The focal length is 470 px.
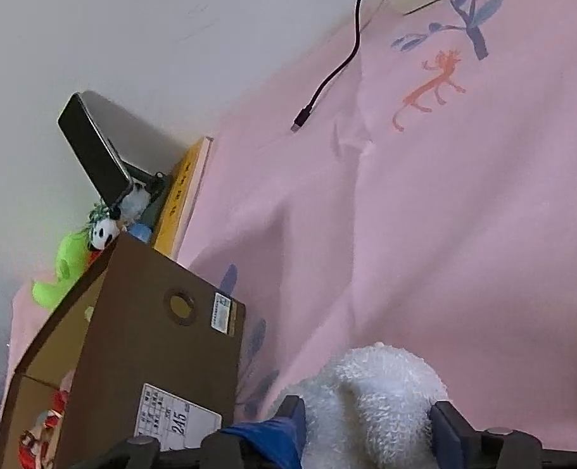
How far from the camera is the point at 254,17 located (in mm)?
528

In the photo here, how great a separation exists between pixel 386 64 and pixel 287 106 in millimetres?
146

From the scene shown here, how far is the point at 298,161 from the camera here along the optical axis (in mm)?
403

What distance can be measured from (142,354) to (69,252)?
542 mm

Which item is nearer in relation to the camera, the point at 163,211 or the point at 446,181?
the point at 446,181

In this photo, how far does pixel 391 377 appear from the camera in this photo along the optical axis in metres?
0.130

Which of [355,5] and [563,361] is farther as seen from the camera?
[355,5]

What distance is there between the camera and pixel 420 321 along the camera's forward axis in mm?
210

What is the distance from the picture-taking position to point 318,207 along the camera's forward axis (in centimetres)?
33.6

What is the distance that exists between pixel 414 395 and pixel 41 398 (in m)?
0.498

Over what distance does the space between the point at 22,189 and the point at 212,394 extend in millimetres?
642

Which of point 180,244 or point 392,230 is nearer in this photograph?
point 392,230

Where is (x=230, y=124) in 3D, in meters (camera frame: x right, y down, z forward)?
(-0.080, -0.147, 0.617)

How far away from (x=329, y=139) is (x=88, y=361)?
24.9 centimetres

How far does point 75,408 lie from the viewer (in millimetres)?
220

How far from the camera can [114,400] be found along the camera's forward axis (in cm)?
23.9

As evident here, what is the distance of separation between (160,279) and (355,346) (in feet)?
0.466

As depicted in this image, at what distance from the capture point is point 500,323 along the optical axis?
0.176 meters

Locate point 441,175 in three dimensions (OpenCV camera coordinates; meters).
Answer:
(0.084, -0.034, 0.253)

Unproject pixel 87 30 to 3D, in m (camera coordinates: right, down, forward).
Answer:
(-0.270, -0.269, 0.537)

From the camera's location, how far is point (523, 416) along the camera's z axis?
14.8 centimetres

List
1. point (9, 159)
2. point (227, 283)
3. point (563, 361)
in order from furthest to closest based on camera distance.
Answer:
point (9, 159) > point (227, 283) > point (563, 361)

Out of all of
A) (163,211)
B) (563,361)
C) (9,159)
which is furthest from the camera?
(9,159)
